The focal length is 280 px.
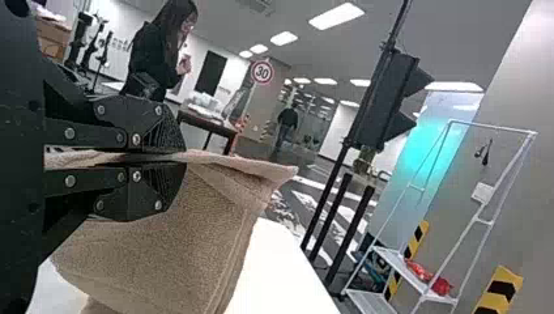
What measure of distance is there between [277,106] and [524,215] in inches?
265.98

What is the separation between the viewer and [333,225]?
3.907 m

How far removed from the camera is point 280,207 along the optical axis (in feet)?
12.312

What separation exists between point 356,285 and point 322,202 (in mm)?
837

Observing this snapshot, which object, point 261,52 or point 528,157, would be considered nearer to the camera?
point 528,157

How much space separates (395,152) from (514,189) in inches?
319.23

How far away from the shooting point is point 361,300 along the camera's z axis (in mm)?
2109

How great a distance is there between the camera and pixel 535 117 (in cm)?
174.4

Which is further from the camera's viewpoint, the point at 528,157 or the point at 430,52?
the point at 430,52

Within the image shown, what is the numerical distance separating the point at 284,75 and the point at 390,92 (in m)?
6.095

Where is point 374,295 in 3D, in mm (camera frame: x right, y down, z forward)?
(750, 1122, 2272)

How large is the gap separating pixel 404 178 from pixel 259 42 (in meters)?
5.821

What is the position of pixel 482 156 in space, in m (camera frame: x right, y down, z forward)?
(1.407, 0.004, 1.963)

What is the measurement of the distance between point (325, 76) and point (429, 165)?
18.609 ft

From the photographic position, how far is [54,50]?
5786 mm

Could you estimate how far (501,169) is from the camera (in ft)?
5.999

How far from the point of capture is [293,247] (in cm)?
79.4

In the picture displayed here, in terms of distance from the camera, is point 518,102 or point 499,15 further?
point 499,15

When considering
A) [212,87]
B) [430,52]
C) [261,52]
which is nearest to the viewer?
[430,52]

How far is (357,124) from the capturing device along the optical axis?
2183mm

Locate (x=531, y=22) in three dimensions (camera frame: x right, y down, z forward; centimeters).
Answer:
(173.0, -92.0, 195.4)

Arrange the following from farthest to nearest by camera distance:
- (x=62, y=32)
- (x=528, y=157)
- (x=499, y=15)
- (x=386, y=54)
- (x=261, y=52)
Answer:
1. (x=261, y=52)
2. (x=62, y=32)
3. (x=499, y=15)
4. (x=386, y=54)
5. (x=528, y=157)

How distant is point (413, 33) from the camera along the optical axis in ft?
14.067
